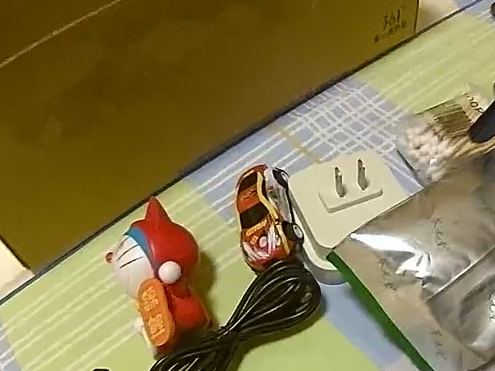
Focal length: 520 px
[request] Find the true width of the small toy car. Report lengths in centimetres.
[reply] Best guess: 2.8 cm.
[request] depth of the cardboard box at (120, 37)
Report lengths in centimetres.
[reply] Roughly 22.3 cm from the viewpoint.
[request] Checking: how far is the red figurine at (155, 258) from the small toy car at (270, 233)? Report lengths in centimetres.
[reply] Straight line: 6.0 cm.
[request] Tell me the distance from the viewpoint to the silver foil bag. Report lengths in centimetres.
[reply] I'd estimate 21.8 cm.
